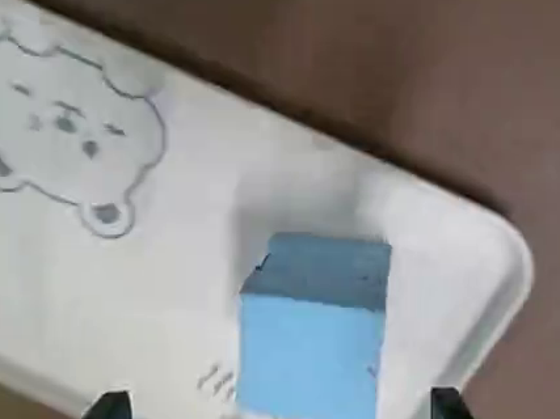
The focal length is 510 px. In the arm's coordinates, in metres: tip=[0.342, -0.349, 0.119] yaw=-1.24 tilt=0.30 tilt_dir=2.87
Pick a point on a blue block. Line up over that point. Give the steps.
Blue block: pixel (308, 354)
Going straight down, the gripper lands at: (316, 302)
Gap right in the picture ≈ -0.002 m
Gap up in the picture ≈ -0.022 m
Picture right, in the arm's axes = (cos(yaw), sin(yaw)) = (cos(-1.24), sin(-1.24)) = (0.325, -0.946)
Picture up, in the arm's axes = (-sin(yaw), cos(yaw)) = (0.946, 0.325)
Move = gap right · picture right + gap up · picture up = -0.002 · (0.325, -0.946) + (-0.022) · (0.946, 0.325) = (-0.021, -0.005) m
Goal = tip + move = (0.342, -0.349) + (-0.021, -0.005) = (0.321, -0.354) m
Distance to move = √((-0.021)² + (-0.005)²) = 0.022 m
Lined up already (within 0.02 m)? 0.022 ≥ 0.02, so no
